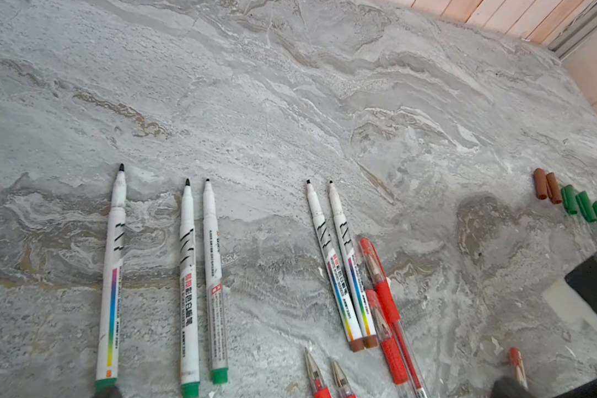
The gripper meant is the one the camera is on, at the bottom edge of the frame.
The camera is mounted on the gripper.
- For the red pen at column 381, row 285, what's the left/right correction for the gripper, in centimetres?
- Estimate: 5.8 centimetres to the right.
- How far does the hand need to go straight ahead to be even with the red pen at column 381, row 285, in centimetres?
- About 16.7 centimetres along the axis.
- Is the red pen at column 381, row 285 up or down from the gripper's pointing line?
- Move down.
